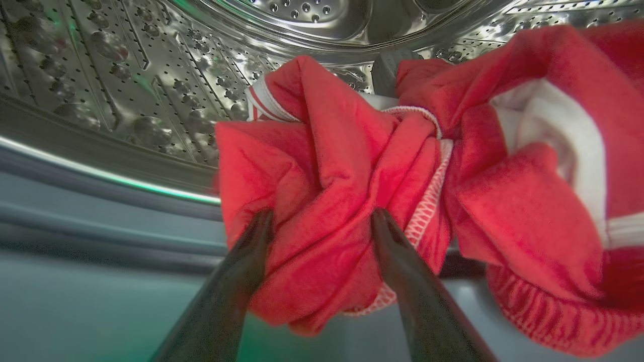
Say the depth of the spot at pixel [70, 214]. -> Around 0.091 metres
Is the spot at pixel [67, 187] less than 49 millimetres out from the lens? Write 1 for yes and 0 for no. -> 0
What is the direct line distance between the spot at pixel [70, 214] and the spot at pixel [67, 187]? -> Around 0.012 metres
